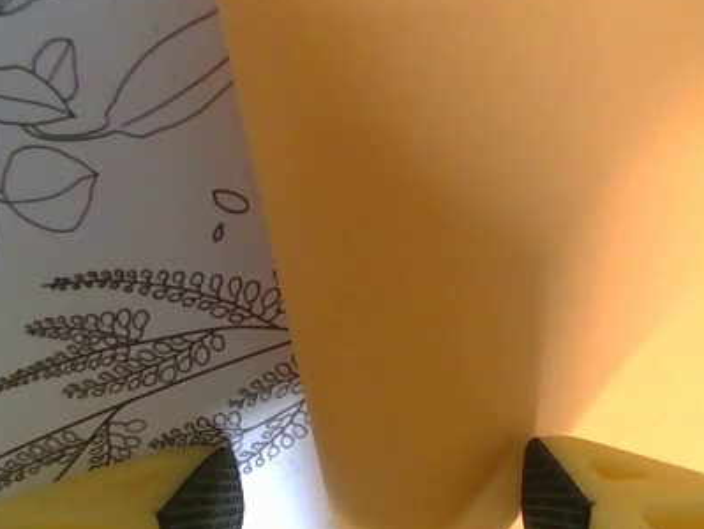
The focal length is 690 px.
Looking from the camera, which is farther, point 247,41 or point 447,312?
point 447,312

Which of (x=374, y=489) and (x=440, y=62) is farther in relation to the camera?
(x=374, y=489)

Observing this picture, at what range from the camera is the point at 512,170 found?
0.087 metres

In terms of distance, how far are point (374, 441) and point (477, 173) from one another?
0.041 metres

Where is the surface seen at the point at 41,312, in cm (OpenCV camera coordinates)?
(-3.4, 0.5, 7.6)

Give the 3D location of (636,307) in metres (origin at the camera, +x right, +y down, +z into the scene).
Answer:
(0.045, 0.007, 0.108)

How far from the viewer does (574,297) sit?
10.1 centimetres

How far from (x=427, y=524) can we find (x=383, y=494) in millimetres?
10

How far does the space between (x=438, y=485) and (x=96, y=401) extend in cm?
5.2

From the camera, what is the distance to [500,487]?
0.111m

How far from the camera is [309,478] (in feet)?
0.332

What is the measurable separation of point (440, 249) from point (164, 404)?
4.0cm

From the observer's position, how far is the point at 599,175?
0.094 metres

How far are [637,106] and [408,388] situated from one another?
5.0 cm

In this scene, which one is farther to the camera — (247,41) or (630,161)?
(630,161)

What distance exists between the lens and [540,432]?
10.9 cm

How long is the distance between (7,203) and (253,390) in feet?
0.125

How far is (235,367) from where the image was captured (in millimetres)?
88

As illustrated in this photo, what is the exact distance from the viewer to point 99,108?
0.227 ft

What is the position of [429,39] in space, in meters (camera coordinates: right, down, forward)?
(0.009, -0.025, 0.076)

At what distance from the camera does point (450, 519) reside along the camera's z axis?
0.362ft
